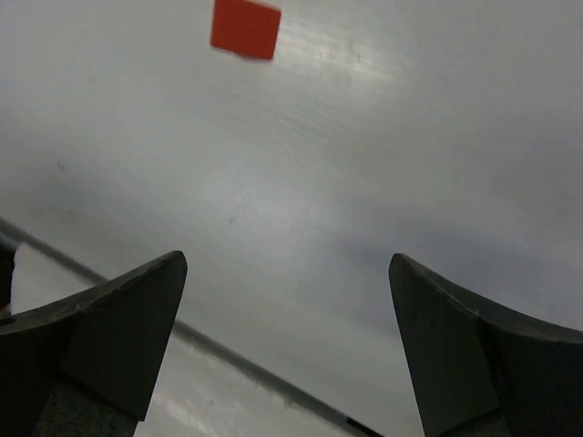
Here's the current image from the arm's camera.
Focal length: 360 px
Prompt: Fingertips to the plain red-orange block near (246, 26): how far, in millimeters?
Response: 143

